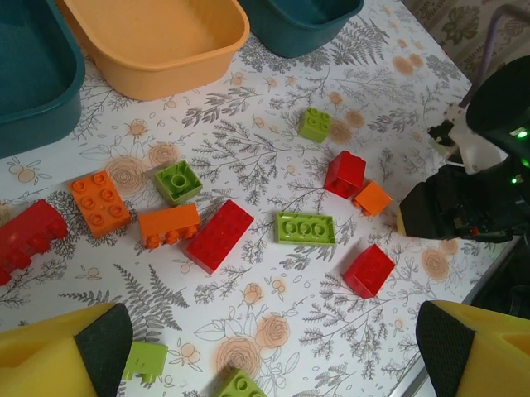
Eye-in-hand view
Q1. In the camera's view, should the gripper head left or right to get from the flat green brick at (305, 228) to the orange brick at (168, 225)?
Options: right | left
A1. left

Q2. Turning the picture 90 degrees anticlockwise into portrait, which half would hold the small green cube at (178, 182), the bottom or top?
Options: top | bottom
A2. bottom

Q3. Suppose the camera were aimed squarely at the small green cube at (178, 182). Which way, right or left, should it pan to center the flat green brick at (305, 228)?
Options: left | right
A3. right

